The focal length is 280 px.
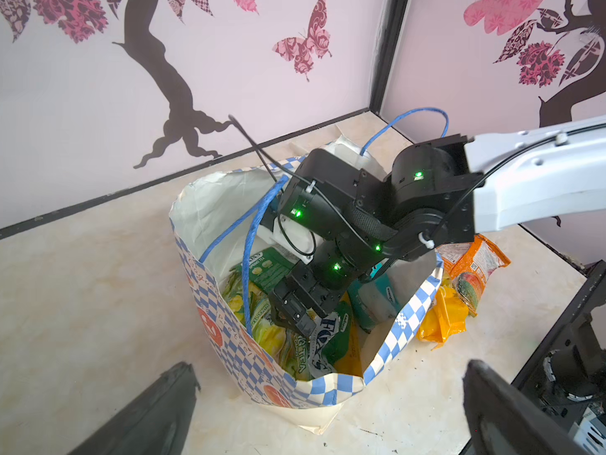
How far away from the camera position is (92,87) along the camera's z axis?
532 millimetres

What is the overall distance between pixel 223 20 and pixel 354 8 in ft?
1.164

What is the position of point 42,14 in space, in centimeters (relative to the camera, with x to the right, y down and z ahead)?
(-38.8, -29.8, 44.4)

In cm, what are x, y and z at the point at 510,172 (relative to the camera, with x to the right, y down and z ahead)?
(14.4, -3.6, 18.0)

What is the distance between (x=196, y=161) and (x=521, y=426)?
0.765m

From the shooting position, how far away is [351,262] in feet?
0.941

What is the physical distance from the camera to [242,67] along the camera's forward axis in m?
0.653

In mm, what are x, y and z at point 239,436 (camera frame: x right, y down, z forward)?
(-82, 260, 388)

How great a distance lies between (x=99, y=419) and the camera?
398mm

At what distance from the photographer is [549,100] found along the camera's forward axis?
538 mm

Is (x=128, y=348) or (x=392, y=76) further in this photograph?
(x=392, y=76)

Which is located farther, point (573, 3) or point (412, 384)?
point (573, 3)

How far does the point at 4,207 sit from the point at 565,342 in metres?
1.050

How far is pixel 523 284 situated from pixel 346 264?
0.473 meters

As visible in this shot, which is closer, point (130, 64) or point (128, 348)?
point (128, 348)

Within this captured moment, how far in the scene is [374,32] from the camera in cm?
78.7

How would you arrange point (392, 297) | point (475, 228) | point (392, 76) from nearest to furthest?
point (475, 228) < point (392, 297) < point (392, 76)

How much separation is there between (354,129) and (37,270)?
77.0cm

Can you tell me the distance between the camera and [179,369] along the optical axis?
0.301 feet

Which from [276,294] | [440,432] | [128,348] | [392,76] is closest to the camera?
[276,294]

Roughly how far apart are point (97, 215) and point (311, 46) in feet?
2.015

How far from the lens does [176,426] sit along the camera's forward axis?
0.090 metres

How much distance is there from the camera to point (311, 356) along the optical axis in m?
0.383
